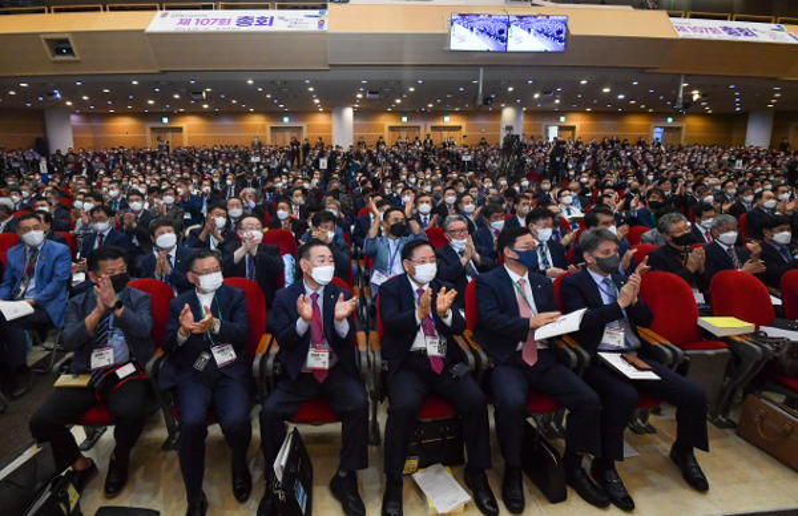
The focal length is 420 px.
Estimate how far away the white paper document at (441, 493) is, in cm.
225.8
